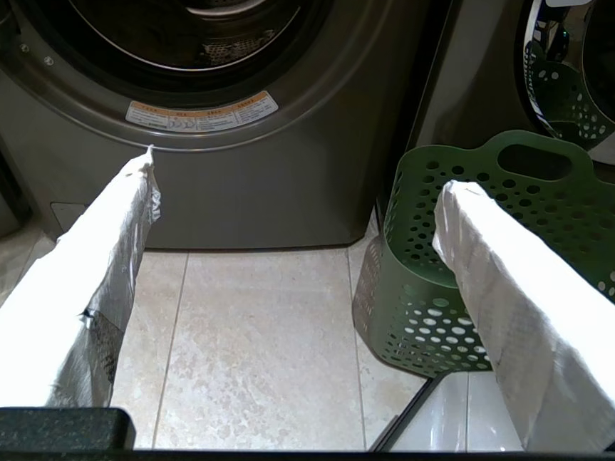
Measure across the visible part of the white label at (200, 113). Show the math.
True size ≈ 24.5 cm
Endpoints: (127, 120), (277, 107)
Apparent size = √((277 − 127)² + (120 − 107)²) = 151 px
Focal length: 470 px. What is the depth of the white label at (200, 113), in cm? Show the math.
Depth = focal length × true size ÷ apparent size = 470 × 24.5 ÷ 151 = 76.3 cm
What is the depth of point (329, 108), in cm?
71.4
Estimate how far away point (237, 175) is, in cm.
81.6
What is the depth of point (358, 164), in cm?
80.8
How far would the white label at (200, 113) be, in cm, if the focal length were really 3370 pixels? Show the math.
Depth = focal length × true size ÷ apparent size = 3370 × 24.5 ÷ 151 = 546.8 cm
